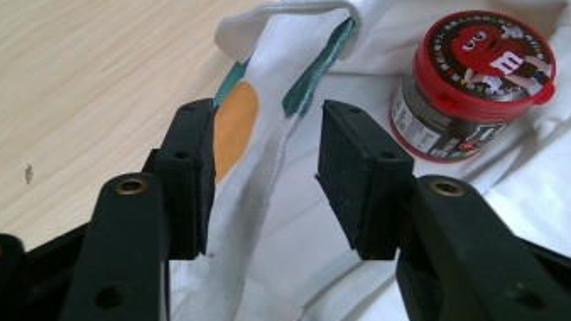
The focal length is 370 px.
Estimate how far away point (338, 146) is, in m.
0.096
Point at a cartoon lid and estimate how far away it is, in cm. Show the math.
Location: (490, 56)
Opposite edges: (426, 53), (552, 58)
Apparent size = sqrt((552 - 426)^2 + (58 - 53)^2) = 126 px
Physical size: about 6.2 cm
Distance from the camera = focal length * physical size / apparent size = 370 * 6.2 / 126 = 18.2 cm
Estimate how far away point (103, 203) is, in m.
0.068
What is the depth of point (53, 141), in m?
0.289
